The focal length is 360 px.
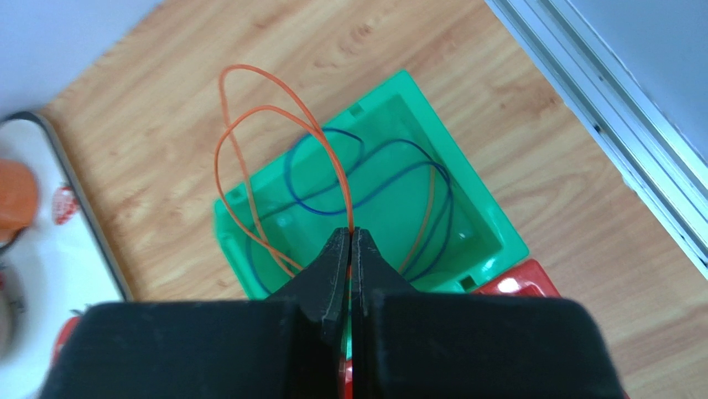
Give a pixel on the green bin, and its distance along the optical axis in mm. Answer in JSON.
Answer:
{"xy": [490, 224], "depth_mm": 181}

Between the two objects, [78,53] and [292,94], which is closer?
[292,94]

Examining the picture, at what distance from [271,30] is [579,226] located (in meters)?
0.286

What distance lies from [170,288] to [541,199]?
1.028ft

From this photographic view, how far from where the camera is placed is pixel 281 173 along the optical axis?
211 mm

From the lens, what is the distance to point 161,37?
334mm

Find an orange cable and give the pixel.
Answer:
(342,185)

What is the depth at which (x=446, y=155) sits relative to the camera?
18.9cm

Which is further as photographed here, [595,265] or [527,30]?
[527,30]

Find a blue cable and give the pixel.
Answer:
(415,143)

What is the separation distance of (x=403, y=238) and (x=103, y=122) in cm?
30.9

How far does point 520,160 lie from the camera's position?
0.833ft

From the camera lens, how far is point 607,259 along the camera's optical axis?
23.7cm

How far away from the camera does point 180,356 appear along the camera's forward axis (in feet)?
0.103

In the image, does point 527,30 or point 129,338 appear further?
point 527,30

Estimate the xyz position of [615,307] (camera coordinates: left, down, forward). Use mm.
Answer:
(-177, 73, 234)

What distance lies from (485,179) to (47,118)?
0.428 metres

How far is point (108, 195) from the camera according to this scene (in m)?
0.339

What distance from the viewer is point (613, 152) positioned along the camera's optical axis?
0.262 metres

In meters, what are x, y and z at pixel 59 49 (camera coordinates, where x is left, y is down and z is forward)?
(0.266, -0.137, 0.324)
